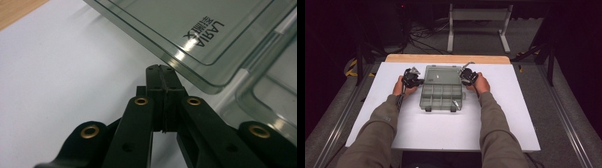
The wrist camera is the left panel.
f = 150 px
need distance pixel 293,93 to pixel 14,96
Measure in centimeters. Just the number.
20.1
What's the camera depth reading for pixel 10,56? Measure in centimeters. Just the number.
13.4
Estimate the distance between the camera and pixel 35,125. Measure in centimeters. Just the number.
10.6
